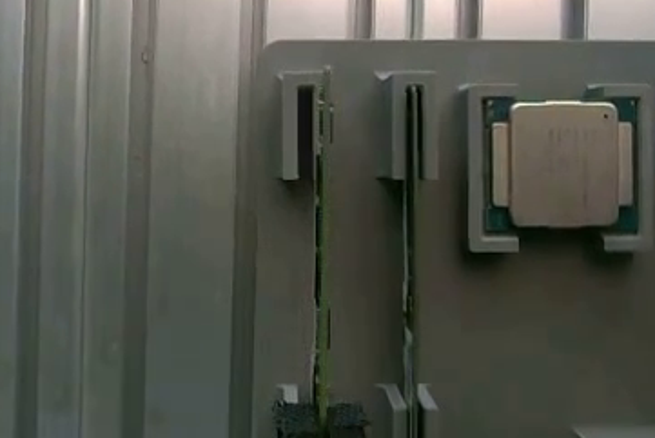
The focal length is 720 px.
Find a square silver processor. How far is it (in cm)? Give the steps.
Position in the image: (563, 142)
Opposite edges: (565, 102), (565, 228)
Span in pixels = 228 - 102 = 126 px
Physical span: about 4.3 cm
Depth = focal length * physical span / span in pixels = 720 * 4.3 / 126 = 24.6 cm
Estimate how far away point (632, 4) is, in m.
0.266
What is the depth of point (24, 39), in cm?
26.3
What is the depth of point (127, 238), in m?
0.264
